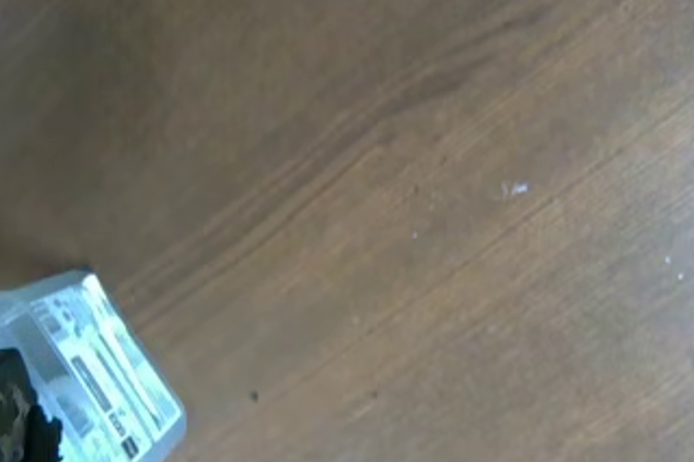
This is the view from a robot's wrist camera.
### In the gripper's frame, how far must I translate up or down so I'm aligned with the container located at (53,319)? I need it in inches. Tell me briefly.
You'd move 6.0 inches down.

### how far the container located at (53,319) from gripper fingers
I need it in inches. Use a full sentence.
The Euclidean distance from the gripper fingertips to the container is 11.6 inches.

